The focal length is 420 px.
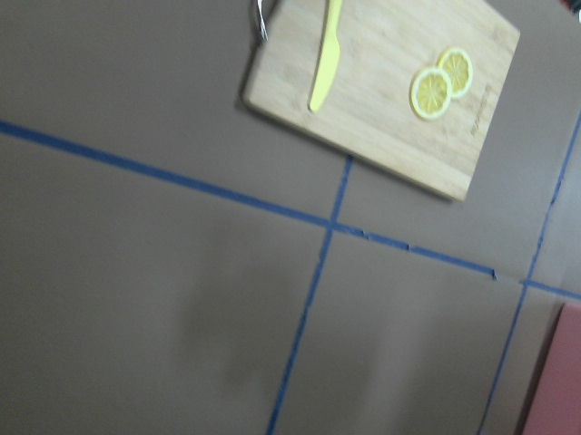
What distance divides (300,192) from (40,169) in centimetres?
25.3

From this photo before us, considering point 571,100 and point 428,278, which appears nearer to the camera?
point 428,278

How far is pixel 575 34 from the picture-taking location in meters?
0.638

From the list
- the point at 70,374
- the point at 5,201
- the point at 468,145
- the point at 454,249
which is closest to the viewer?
the point at 5,201

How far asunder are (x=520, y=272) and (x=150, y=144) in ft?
1.939

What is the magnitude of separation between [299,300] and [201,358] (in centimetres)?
12.7

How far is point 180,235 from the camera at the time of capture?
0.426m

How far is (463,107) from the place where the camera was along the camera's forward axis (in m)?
0.542

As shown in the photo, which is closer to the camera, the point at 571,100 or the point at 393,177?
the point at 393,177

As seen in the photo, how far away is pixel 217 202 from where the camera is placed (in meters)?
0.437

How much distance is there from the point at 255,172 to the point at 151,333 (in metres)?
0.197

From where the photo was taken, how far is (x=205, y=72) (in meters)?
0.410

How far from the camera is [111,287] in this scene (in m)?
0.405

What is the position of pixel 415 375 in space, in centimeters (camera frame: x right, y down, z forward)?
(17.9, 22.4, 60.7)

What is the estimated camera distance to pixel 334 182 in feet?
1.623

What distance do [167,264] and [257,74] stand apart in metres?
0.209

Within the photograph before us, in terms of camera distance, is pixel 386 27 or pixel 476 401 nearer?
pixel 386 27

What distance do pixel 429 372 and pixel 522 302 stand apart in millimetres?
208

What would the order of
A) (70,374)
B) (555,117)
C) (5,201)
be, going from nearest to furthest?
(5,201) → (70,374) → (555,117)

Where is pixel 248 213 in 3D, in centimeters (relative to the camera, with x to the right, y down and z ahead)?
(-4.6, -0.7, 45.4)

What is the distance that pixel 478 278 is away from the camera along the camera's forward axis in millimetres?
633

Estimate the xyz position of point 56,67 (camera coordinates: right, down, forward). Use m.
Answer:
(-0.198, -0.129, 0.356)

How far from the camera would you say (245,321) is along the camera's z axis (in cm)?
47.4
